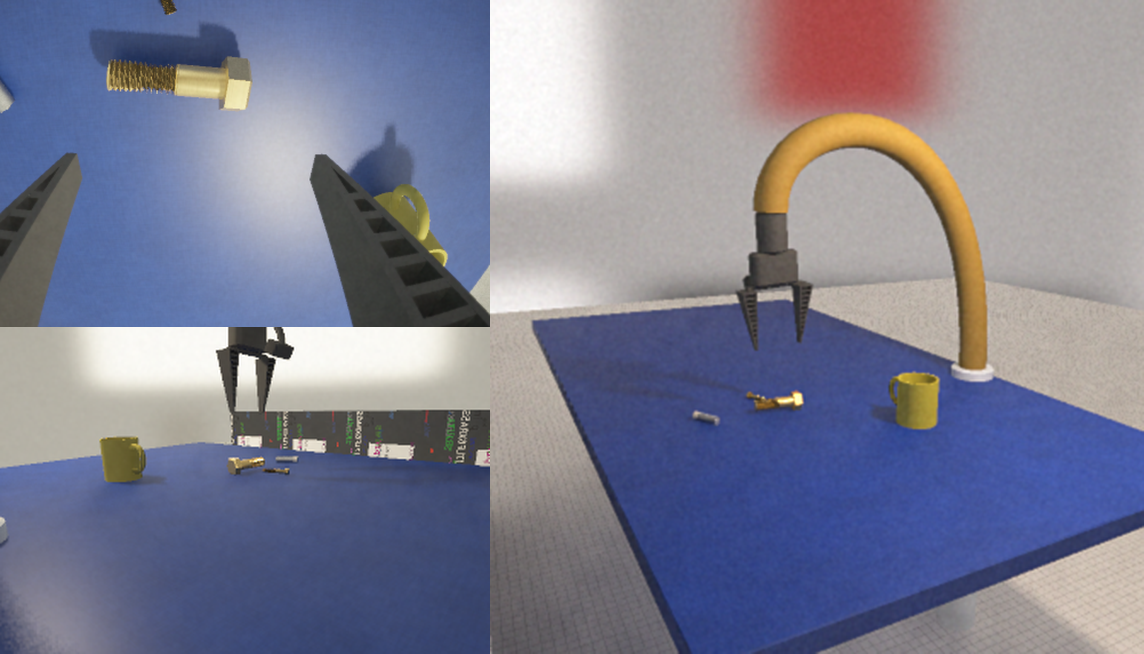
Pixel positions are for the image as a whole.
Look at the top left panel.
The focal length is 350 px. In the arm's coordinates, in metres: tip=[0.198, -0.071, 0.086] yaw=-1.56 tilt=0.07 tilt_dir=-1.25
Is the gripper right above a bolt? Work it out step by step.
Bolt: pixel (187, 80)
Going straight down, the gripper lands at: (185, 70)
Error right in the image ≈ 0.002 m
Error up in the image ≈ -0.005 m
Image right, in the arm's axes = (cos(yaw), sin(yaw)) = (cos(-1.56), sin(-1.56)) = (0.011, -1.000)
Image up, in the arm's axes = (-sin(yaw), cos(yaw)) = (1.000, 0.011)
Move = error right × image right + error up × image up = 0.002 × (0.011, -1.000) + (-0.005) × (1.000, 0.011) = (-0.005, -0.002) m
Target = tip + move = (0.198, -0.071) + (-0.005, -0.002) = (0.193, -0.073) m
Distance to move = √((-0.005)² + (-0.002)²) = 0.005 m
Lined up (within 0.02 m)? 0.005 < 0.02, so yes
